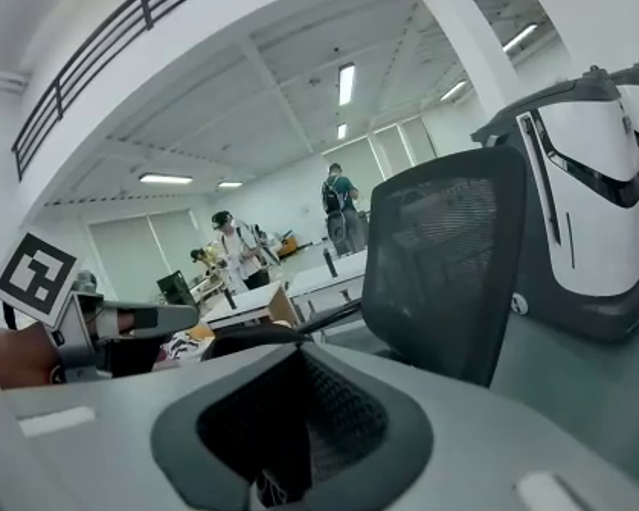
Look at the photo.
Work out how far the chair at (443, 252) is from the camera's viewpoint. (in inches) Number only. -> 14.7
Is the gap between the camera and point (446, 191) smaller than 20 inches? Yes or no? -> yes
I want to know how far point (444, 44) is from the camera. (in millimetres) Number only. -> 2505
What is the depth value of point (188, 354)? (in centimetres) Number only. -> 189.3
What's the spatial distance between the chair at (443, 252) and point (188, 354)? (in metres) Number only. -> 2.277
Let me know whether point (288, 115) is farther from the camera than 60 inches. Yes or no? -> yes
